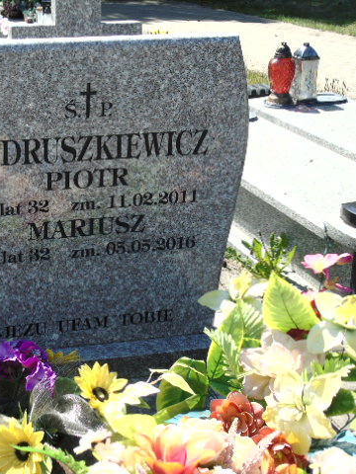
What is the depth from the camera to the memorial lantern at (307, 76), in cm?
468.1
